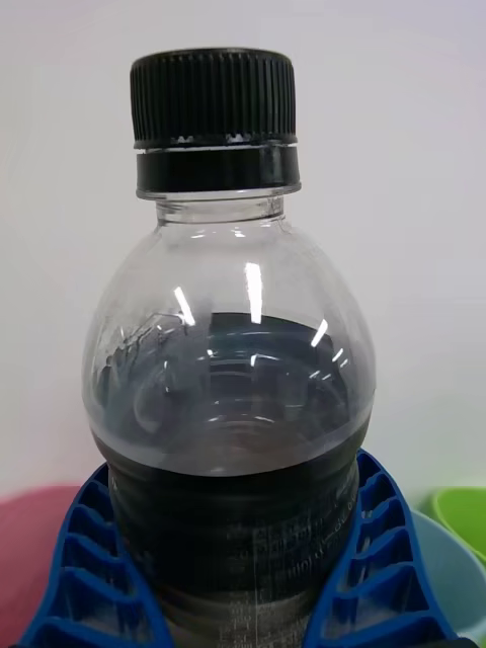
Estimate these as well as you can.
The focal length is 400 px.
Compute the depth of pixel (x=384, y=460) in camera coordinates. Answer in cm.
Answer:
41.2
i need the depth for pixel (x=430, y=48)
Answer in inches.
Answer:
13.7
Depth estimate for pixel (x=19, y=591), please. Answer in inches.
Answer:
12.4
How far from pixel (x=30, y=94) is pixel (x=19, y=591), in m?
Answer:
0.387
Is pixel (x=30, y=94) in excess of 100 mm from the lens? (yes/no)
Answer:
yes
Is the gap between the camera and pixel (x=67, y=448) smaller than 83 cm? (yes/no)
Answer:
yes
